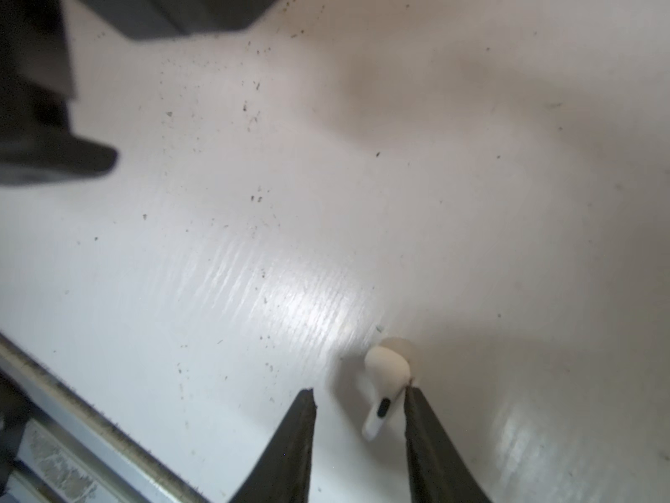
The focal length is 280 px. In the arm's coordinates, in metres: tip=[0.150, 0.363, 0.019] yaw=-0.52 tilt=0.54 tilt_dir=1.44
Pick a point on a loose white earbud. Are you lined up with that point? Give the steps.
Loose white earbud: at (386, 374)
Where the gripper would land: (363, 390)
Gap right in the picture ≈ 0.009 m
Gap up in the picture ≈ 0.008 m
Picture right, in the arm's axes = (cos(yaw), sin(yaw)) = (cos(-0.52), sin(-0.52)) = (0.868, -0.497)
Picture up, in the arm's axes = (-sin(yaw), cos(yaw)) = (0.497, 0.868)
Move = gap right × picture right + gap up × picture up = 0.009 × (0.868, -0.497) + 0.008 × (0.497, 0.868) = (0.012, 0.002) m
New position = tip + move = (0.150, 0.363) + (0.012, 0.002) = (0.162, 0.365) m
Distance to move = √(0.012² + 0.002²) = 0.012 m
Lined up (within 0.02 m)? 0.012 < 0.02, so yes
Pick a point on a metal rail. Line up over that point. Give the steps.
Metal rail: at (77, 409)
Where the gripper would land: (363, 390)
Gap right in the picture ≈ -0.142 m
Gap up in the picture ≈ -0.024 m
Picture right, in the arm's axes = (cos(yaw), sin(yaw)) = (cos(-0.52), sin(-0.52)) = (0.868, -0.497)
Picture up, in the arm's axes = (-sin(yaw), cos(yaw)) = (0.497, 0.868)
Move = gap right × picture right + gap up × picture up = -0.142 × (0.868, -0.497) + (-0.024) × (0.497, 0.868) = (-0.135, 0.050) m
New position = tip + move = (0.150, 0.363) + (-0.135, 0.050) = (0.015, 0.413) m
Distance to move = √((-0.135)² + 0.050²) = 0.144 m
Already lined up (within 0.02 m)? 0.144 ≥ 0.02, so no
